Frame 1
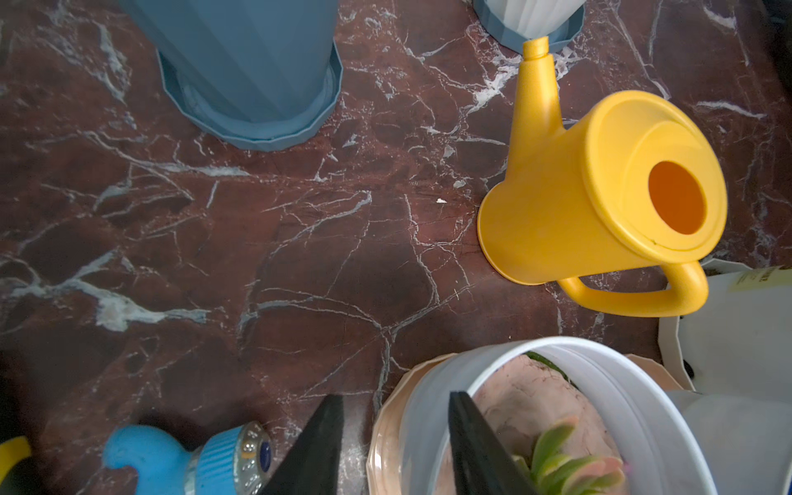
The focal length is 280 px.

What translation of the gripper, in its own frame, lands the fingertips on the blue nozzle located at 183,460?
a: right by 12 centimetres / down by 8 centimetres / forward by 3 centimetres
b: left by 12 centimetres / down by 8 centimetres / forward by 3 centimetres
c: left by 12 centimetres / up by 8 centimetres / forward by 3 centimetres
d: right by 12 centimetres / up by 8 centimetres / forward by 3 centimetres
b
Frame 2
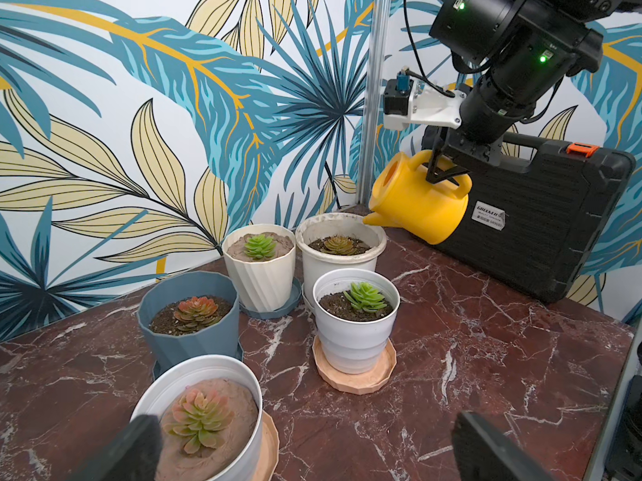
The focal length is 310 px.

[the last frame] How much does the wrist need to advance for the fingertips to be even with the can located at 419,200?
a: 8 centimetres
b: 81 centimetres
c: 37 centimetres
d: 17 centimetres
c
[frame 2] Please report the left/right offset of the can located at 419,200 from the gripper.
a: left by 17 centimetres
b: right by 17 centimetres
b
